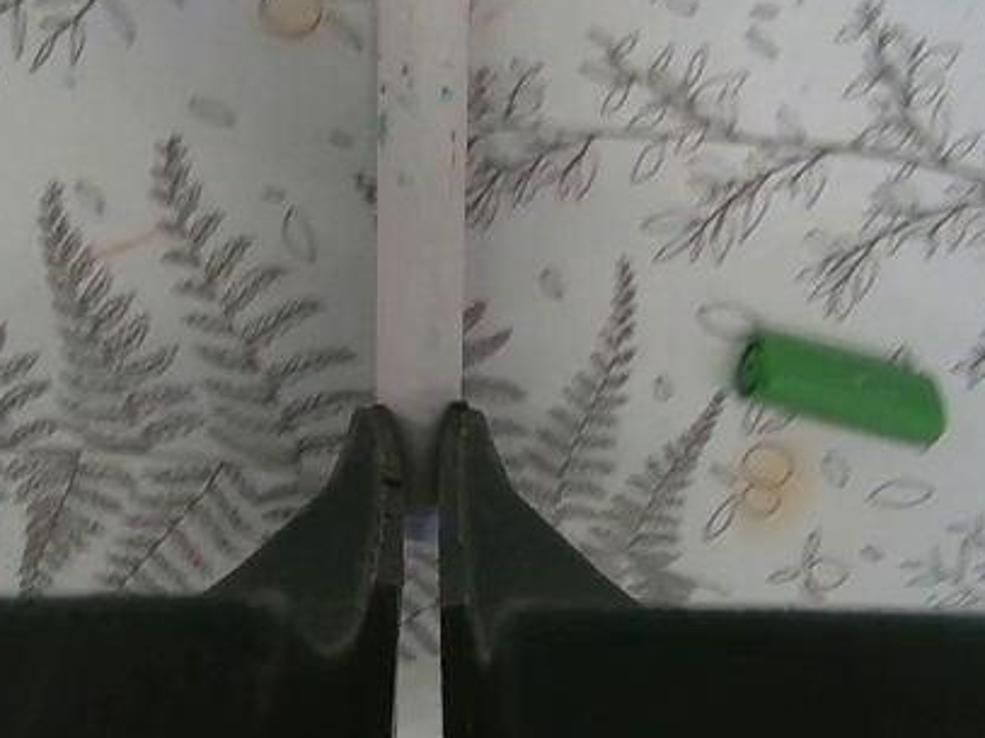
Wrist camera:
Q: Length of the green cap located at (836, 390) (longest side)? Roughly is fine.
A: about 0.03 metres
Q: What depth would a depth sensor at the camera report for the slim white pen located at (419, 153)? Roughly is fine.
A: about 0.13 metres
